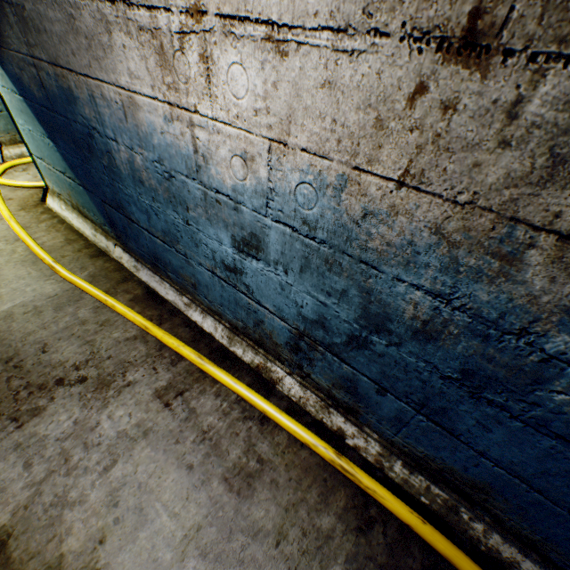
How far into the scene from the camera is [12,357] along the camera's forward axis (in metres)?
2.06

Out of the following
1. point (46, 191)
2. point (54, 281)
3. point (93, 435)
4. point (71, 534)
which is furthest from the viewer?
point (46, 191)

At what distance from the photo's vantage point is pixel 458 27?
0.64m

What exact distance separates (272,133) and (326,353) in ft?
3.69

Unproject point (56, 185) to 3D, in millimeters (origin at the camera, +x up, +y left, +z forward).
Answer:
(1111, 2555, 3188)

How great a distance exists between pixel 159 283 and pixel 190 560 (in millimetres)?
1927

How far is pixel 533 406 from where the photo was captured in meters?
0.99

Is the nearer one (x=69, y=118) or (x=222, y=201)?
(x=222, y=201)

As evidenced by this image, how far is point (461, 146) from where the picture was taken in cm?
74

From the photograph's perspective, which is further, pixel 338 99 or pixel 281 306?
pixel 281 306

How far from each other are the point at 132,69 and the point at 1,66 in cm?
210

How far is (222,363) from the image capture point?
216cm

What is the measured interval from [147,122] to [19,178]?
3.91 m

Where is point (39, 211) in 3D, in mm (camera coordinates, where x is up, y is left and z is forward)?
(887, 2963, 3441)

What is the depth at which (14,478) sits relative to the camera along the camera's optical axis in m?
1.56

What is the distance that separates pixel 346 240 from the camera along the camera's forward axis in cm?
112

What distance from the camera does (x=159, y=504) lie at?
153 centimetres

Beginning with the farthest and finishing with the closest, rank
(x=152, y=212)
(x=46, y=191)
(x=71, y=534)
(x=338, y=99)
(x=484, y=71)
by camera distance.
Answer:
1. (x=46, y=191)
2. (x=152, y=212)
3. (x=71, y=534)
4. (x=338, y=99)
5. (x=484, y=71)

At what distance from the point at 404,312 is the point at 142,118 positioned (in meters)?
1.66

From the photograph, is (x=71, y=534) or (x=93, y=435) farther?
(x=93, y=435)

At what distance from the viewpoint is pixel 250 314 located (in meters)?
1.92

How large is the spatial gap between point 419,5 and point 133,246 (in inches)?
104

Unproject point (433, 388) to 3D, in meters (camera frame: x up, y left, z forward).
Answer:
(-0.45, -0.64, 1.24)
